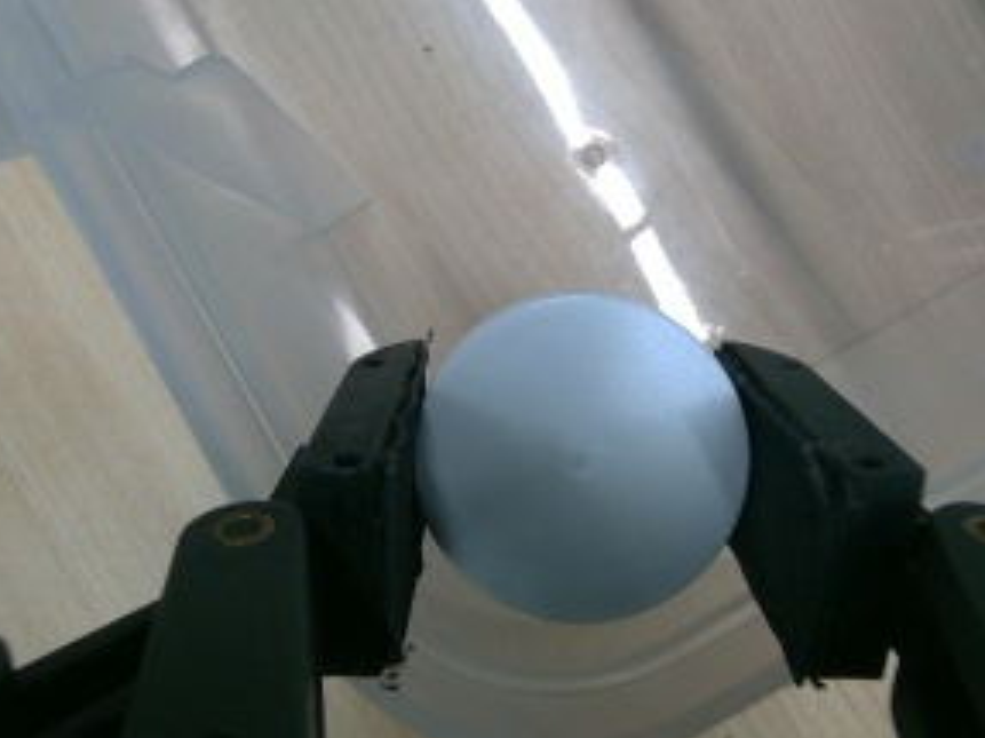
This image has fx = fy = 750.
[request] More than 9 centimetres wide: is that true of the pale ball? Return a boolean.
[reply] False
